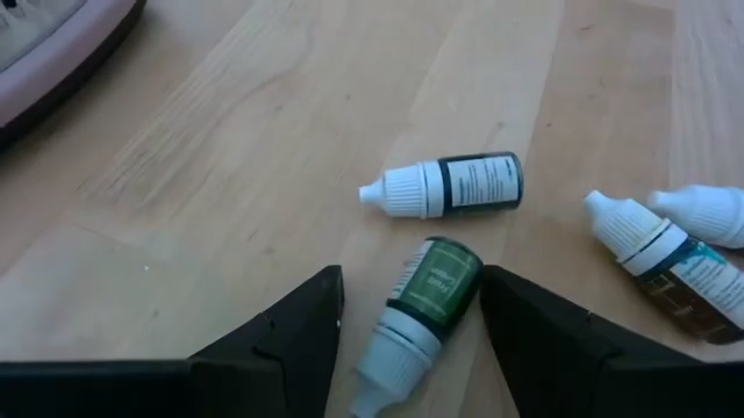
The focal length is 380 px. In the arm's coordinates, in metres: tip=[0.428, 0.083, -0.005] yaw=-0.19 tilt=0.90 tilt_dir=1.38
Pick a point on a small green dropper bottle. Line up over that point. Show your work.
Small green dropper bottle: pixel (421, 301)
Where the gripper would land: (409, 278)
Error right in the picture ≈ 0.002 m
Error up in the picture ≈ -0.010 m
Picture right, in the arm's axes = (cos(yaw), sin(yaw)) = (cos(-0.19), sin(-0.19)) = (0.982, -0.189)
Picture up, in the arm's axes = (-sin(yaw), cos(yaw)) = (0.189, 0.982)
Move = error right × picture right + error up × picture up = 0.002 × (0.982, -0.189) + (-0.010) × (0.189, 0.982) = (0.000, -0.010) m
Goal = tip + move = (0.428, 0.083) + (0.000, -0.010) = (0.428, 0.073) m
Distance to move = √(0.000² + (-0.010)²) = 0.010 m
Lined up before moving (within 0.02 m)? 0.010 < 0.02, so yes
